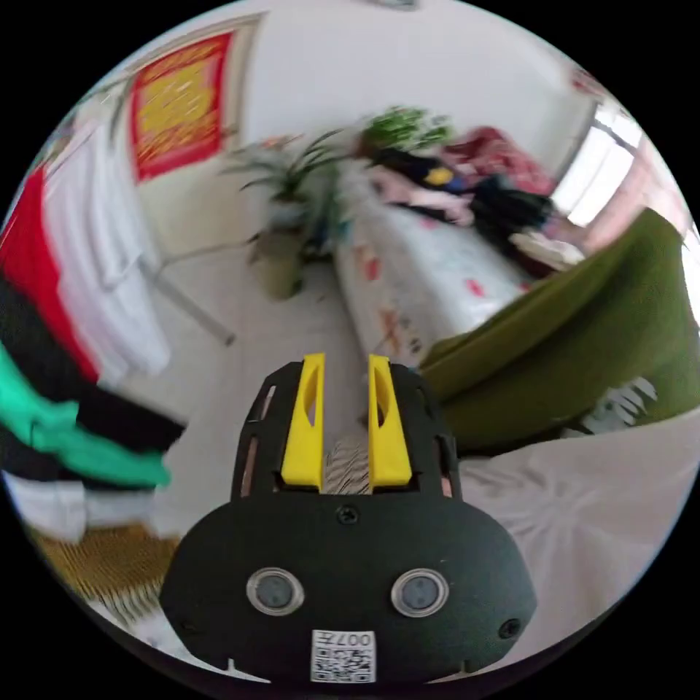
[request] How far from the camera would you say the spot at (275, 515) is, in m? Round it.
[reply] 0.04
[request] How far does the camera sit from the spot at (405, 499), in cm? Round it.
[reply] 5
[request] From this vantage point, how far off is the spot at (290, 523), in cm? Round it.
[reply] 4
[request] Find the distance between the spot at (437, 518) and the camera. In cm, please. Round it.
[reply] 4
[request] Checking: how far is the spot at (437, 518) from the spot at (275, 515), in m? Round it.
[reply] 0.05
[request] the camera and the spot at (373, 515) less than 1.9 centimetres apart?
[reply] no
